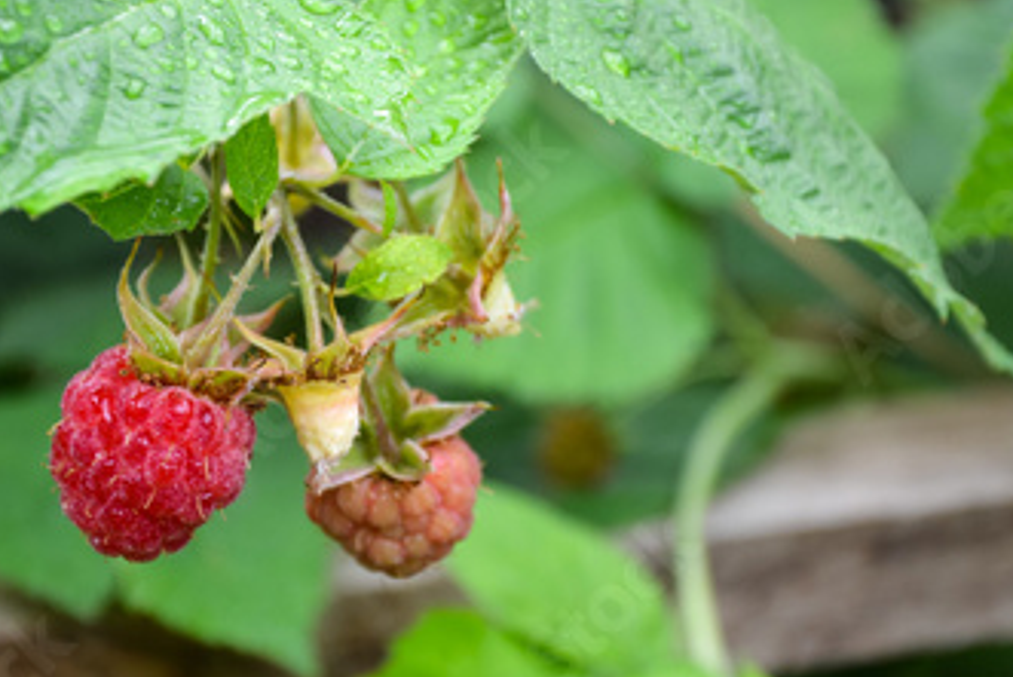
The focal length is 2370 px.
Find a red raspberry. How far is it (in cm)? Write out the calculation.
Position in the image: (145, 457)
Edges: (59, 424), (234, 497)
Apparent size = sqrt((234 - 59)**2 + (497 - 424)**2) = 190 px
True size ~ 1.8 cm
Depth = focal length * true size / apparent size = 2370 * 1.8 / 190 = 22.5 cm
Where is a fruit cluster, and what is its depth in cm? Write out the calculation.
Position in the image: (328, 390)
Edges: (65, 506), (512, 249)
Apparent size = sqrt((512 - 65)**2 + (506 - 249)**2) = 516 px
True size ~ 5.0 cm
Depth = focal length * true size / apparent size = 2370 * 5.0 / 516 = 23.0 cm
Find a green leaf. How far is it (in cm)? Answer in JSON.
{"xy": [71, 50], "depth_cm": 20.6}
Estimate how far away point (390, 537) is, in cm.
23.9
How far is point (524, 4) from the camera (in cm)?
23.4
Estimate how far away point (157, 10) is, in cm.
21.3
